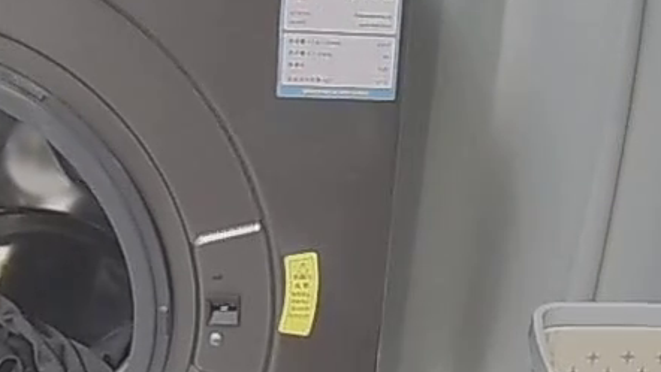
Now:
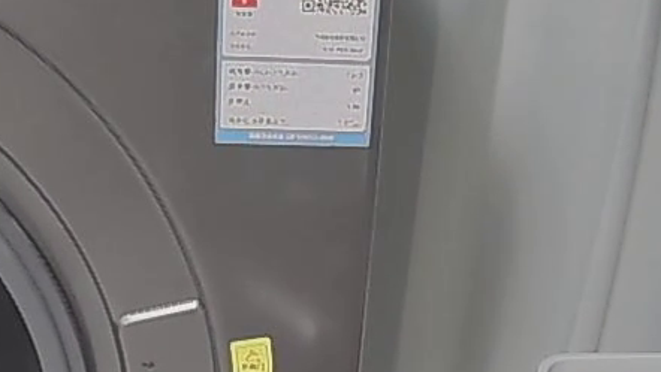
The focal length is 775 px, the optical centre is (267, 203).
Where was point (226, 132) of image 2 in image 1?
[286, 88]
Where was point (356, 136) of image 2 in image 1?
[387, 95]
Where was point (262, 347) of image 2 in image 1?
[310, 260]
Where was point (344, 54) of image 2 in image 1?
[377, 30]
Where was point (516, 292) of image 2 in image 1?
[516, 259]
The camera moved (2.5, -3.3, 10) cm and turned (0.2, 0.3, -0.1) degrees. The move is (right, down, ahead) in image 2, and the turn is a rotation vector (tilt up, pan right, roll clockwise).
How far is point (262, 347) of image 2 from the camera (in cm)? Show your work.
Match in image 1: (310, 260)
Lens distortion: small
Corrected for the turn = (310, 260) rotated by (-0.2, -0.3, 0.1) degrees = (306, 263)
Disparity in y = 263 − 347 = -84 px
Pixels from centre = 263 − 203 = 60 px
Depth = (focal length × move down − pixels from centre × move ahead) ÷ disparity = (775 × (-3.3) − 60 × 10) ÷ (-84) = (-2557.5 − 600) ÷ (-84) = -3157.5 ÷ (-84) = 37.6 cm
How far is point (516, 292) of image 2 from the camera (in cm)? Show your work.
Match in image 1: (516, 259)
Lens distortion: too large to triangulate
Estimated depth ≈ 102.0 cm
